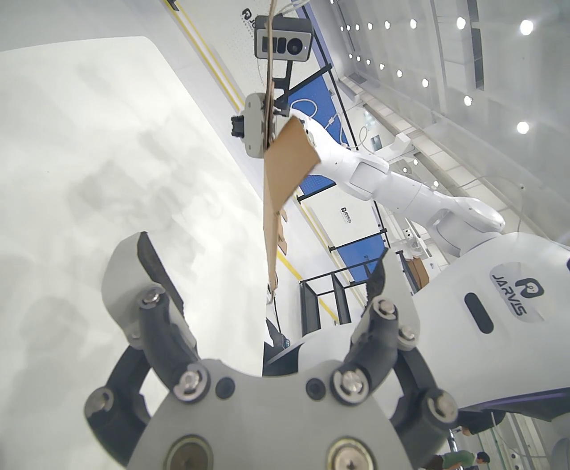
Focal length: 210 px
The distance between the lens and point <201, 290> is 37 centimetres.
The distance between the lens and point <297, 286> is 231 centimetres.
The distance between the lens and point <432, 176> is 480 centimetres.
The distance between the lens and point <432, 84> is 400 centimetres.
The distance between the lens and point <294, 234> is 281 centimetres.
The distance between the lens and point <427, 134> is 459 centimetres.
